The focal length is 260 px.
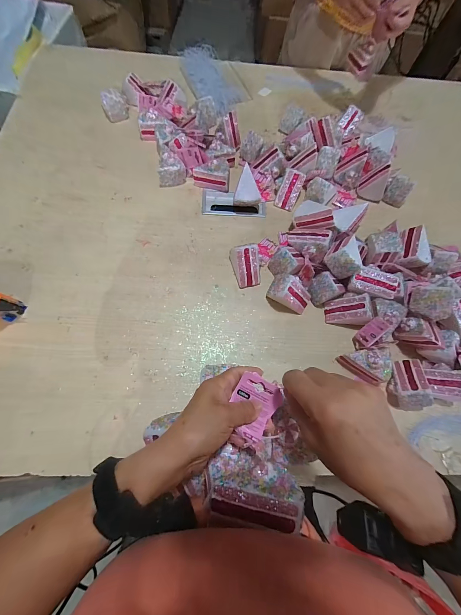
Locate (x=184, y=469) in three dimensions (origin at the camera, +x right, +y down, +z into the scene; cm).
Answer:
(-4.2, 14.8, 23.3)

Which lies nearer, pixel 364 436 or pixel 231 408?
pixel 364 436

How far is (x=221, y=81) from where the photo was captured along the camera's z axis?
866 millimetres

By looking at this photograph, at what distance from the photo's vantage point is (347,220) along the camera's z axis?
60.8cm

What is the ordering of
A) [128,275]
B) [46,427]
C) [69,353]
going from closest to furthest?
[46,427]
[69,353]
[128,275]

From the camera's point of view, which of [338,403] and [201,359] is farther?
[201,359]

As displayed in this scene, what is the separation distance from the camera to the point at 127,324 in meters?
0.54

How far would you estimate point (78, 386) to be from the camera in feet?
1.63

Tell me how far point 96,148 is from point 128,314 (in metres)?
0.52

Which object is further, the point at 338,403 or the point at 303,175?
the point at 303,175

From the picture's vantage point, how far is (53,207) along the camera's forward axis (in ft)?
2.10

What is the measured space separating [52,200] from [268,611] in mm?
827

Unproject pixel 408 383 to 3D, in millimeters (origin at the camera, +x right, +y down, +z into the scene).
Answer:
(343, 146, 492)

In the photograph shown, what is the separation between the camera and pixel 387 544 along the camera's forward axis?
21.3 cm

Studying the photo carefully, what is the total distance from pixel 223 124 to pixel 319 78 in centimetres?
55.0

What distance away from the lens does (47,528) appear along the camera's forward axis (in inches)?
8.66

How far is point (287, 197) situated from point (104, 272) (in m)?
0.49

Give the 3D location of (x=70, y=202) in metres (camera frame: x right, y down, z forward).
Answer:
(-0.408, -0.267, 0.650)

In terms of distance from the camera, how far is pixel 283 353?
541 millimetres

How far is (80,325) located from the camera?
53.6 centimetres

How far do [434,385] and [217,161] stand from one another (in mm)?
696

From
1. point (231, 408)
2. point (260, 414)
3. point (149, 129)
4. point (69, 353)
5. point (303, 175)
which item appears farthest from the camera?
point (149, 129)

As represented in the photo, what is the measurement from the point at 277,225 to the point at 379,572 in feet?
2.04
